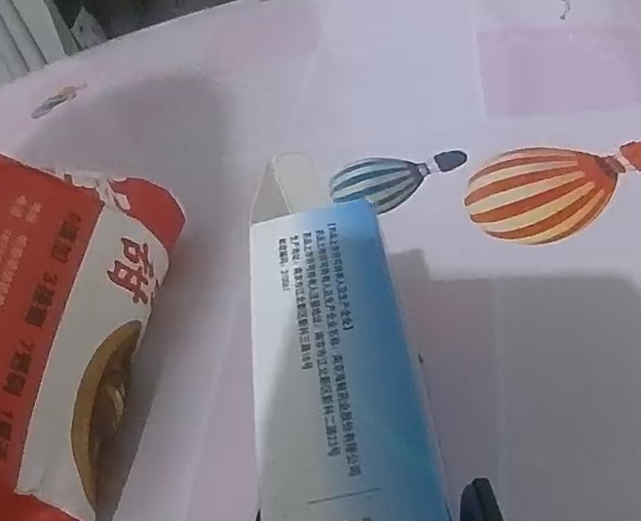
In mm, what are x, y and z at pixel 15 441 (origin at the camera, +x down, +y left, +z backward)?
(54, 100, -171)

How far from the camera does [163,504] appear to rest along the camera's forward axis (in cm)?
19.0

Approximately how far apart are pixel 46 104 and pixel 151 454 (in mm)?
416

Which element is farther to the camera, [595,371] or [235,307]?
[235,307]

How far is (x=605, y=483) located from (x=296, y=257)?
11.0 centimetres

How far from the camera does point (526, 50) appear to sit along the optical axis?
332 millimetres

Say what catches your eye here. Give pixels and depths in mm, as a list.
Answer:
- table (624,319): 189 mm
- long blue-and-white carton (361,396): 111 mm
- red package (10,349): 182 mm

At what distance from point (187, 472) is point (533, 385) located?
12.2cm

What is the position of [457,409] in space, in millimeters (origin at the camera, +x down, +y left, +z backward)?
(47, -44, -184)

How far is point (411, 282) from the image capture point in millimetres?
227

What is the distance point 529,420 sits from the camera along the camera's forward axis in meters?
0.174

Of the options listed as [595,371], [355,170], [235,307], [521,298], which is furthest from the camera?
[355,170]

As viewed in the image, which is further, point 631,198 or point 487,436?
point 631,198

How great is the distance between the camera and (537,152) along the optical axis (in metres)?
0.262

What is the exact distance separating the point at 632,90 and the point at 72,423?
305mm

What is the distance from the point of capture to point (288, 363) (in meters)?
0.121

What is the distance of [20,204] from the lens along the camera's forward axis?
20.4 cm

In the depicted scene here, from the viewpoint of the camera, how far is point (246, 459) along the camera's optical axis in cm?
19.4
